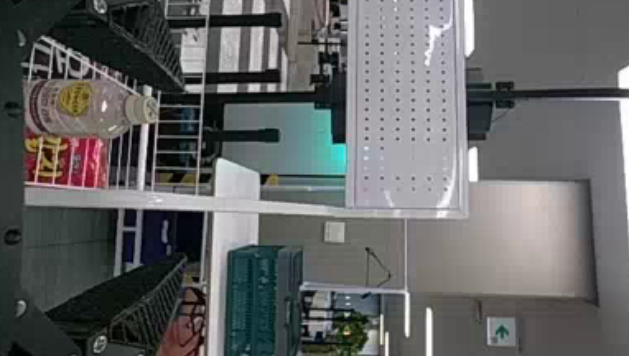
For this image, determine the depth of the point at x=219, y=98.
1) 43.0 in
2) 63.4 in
2
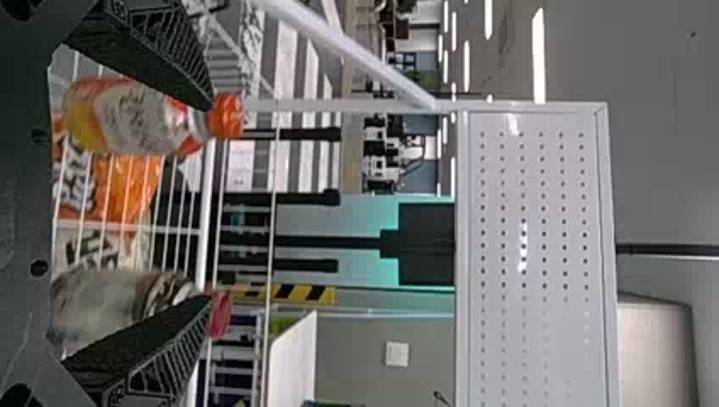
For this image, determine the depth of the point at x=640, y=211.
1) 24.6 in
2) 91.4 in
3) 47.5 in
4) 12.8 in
2
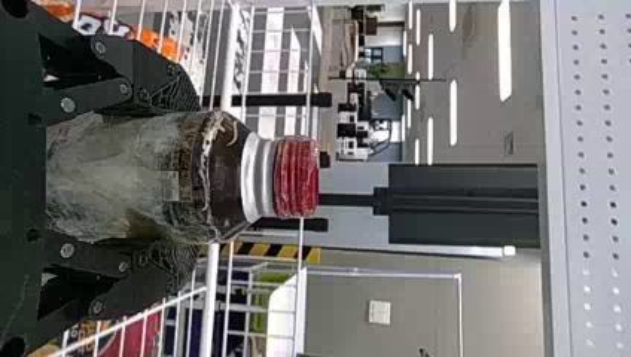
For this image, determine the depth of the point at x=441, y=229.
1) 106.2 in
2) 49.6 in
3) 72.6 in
2
